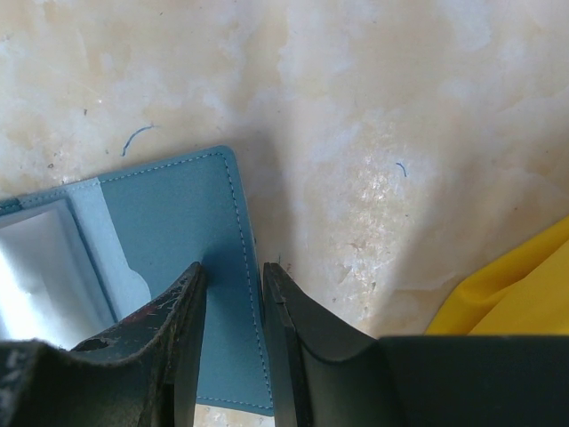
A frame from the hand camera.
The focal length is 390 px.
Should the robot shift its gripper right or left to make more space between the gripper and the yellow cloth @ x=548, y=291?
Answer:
left
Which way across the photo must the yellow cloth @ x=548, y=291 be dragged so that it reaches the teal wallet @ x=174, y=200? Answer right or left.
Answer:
left
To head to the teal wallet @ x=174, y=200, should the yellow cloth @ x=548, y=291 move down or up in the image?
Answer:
up
